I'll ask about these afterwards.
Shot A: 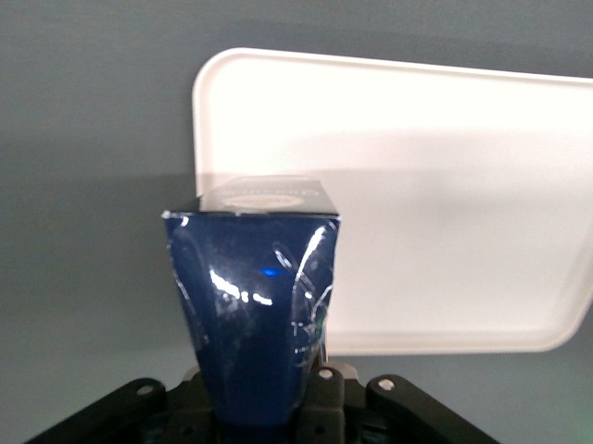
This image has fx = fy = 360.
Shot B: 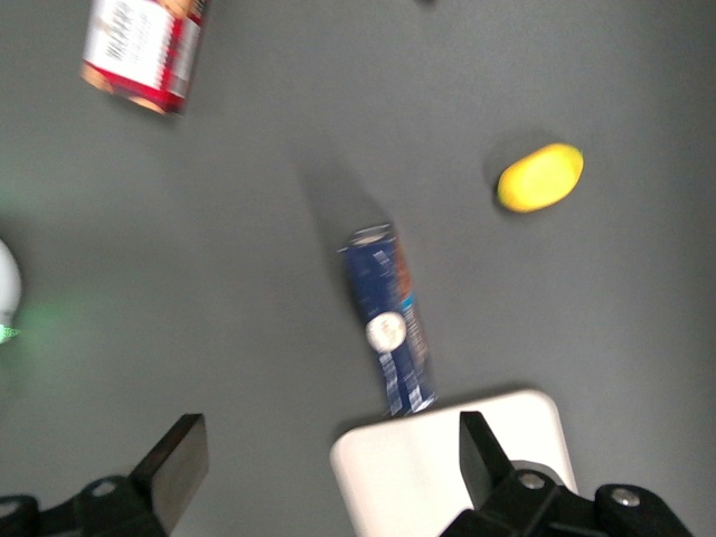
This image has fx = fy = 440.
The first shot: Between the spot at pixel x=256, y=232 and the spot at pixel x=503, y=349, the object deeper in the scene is the spot at pixel x=503, y=349.
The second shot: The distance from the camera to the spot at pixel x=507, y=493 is 0.098 m.
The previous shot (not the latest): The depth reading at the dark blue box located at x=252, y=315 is 0.083 m.
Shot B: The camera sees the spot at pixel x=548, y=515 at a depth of 0.093 m.
